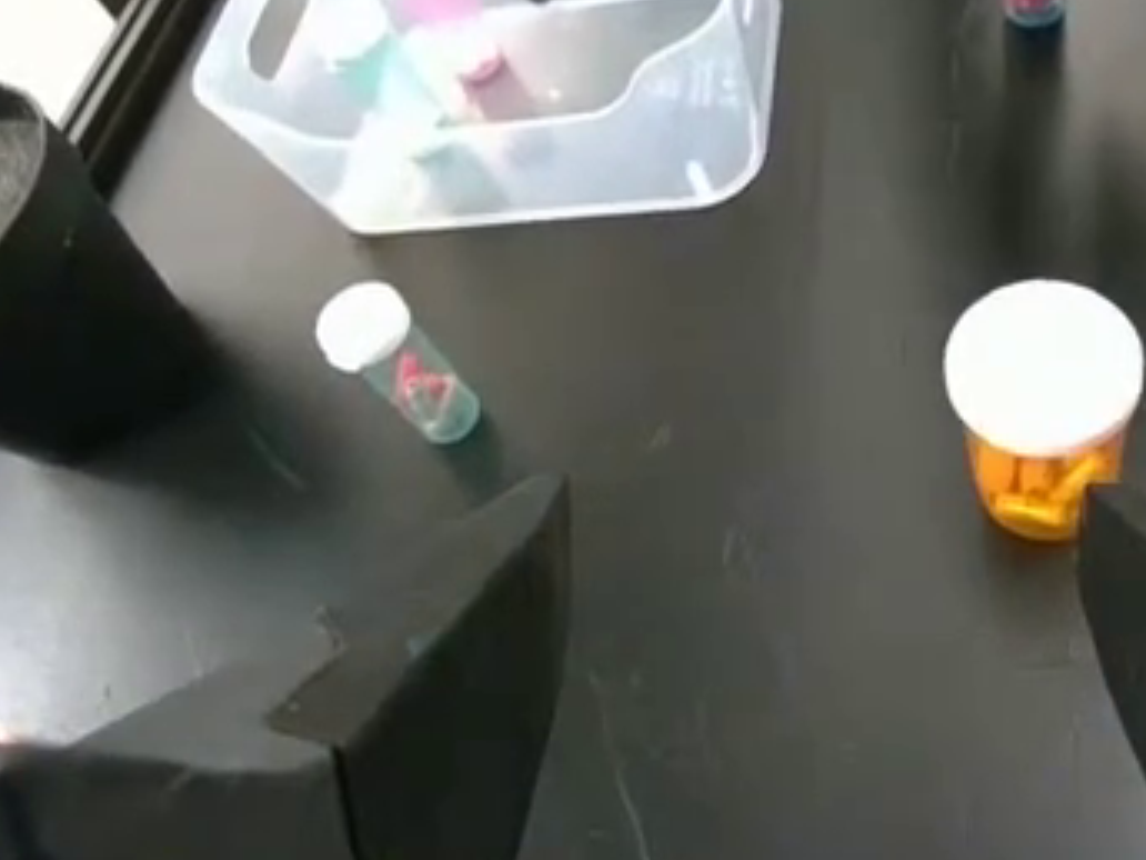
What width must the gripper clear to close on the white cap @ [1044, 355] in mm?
44
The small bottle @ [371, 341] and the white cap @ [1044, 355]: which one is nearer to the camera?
white cap
